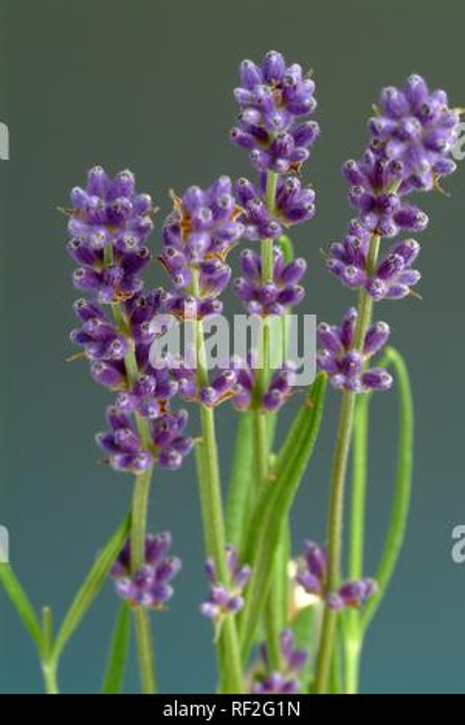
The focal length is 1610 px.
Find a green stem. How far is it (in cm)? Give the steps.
Pixel: (264, 432)
Endpoints: (268, 172), (273, 670)
Span in pixels = √((273 - 268)² + (670 - 172)²) = 498 px
Physical span ≈ 9.3 cm
Depth = focal length · physical span / span in pixels = 1610 · 9.3 / 498 = 30.1 cm
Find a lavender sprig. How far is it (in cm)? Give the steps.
Pixel: (358, 267)
Endpoints: (316, 690), (414, 76)
Span in pixels = √((414 - 316)² + (690 - 76)²) = 622 px
Physical span ≈ 9.5 cm
Depth = focal length · physical span / span in pixels = 1610 · 9.5 / 622 = 24.6 cm
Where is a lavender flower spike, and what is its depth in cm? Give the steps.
Pixel: (200, 248)
Endpoints: (188, 318), (220, 177)
Span in pixels = √((220 - 188)² + (318 - 177)²) = 145 px
Physical span ≈ 2.2 cm
Depth = focal length · physical span / span in pixels = 1610 · 2.2 / 145 = 24.4 cm
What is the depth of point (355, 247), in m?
0.252
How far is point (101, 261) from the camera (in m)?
0.245
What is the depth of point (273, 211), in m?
0.254
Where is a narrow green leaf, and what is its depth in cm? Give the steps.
Pixel: (278, 508)
Endpoints: (244, 657), (321, 375)
Span in pixels = √((321 - 244)² + (657 - 375)²) = 292 px
Physical span ≈ 5.1 cm
Depth = focal length · physical span / span in pixels = 1610 · 5.1 / 292 = 28.1 cm
